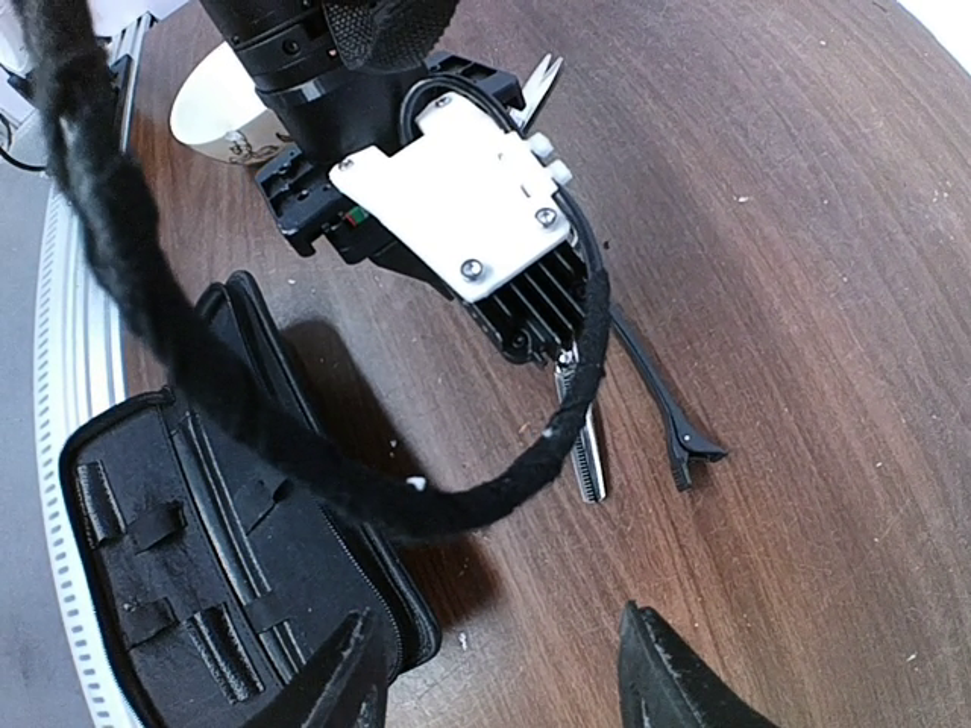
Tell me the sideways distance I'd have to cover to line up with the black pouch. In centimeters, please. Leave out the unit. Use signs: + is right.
-14.8
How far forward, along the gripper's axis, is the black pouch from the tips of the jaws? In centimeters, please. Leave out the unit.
10.8
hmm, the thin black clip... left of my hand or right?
right
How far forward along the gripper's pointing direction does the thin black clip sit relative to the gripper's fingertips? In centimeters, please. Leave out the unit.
11.7
